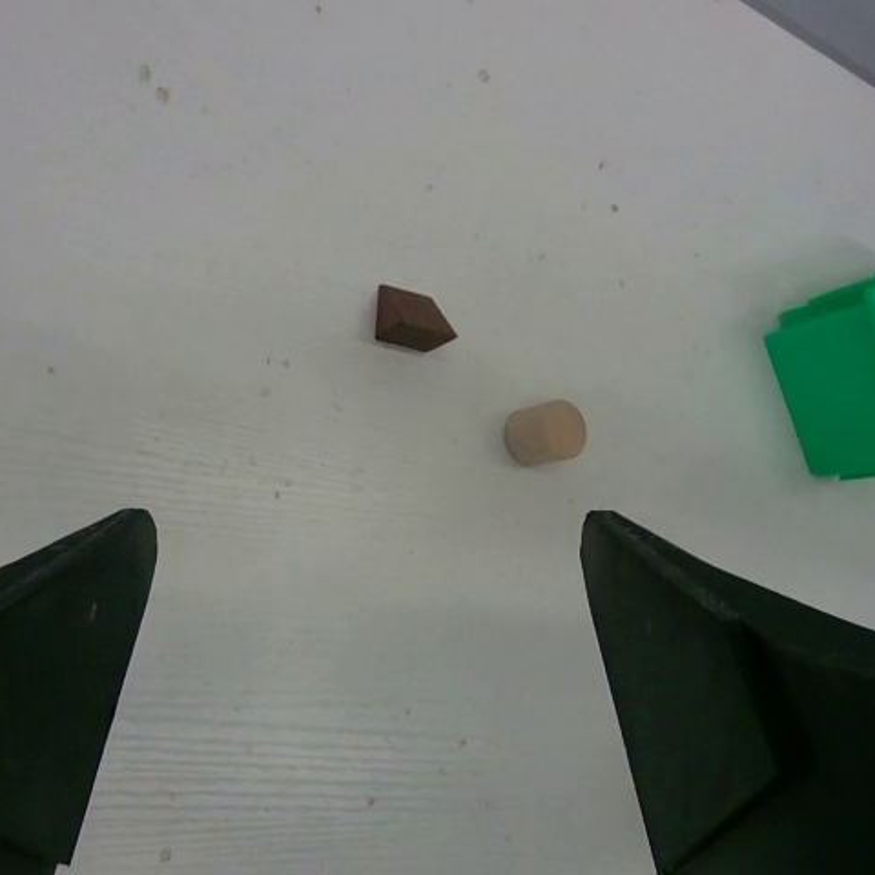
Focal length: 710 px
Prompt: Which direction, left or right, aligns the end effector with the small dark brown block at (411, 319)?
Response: right

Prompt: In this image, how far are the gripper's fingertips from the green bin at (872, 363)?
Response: about 400 millimeters

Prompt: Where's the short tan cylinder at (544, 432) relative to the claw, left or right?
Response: right

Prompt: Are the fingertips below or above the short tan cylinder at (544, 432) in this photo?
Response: below

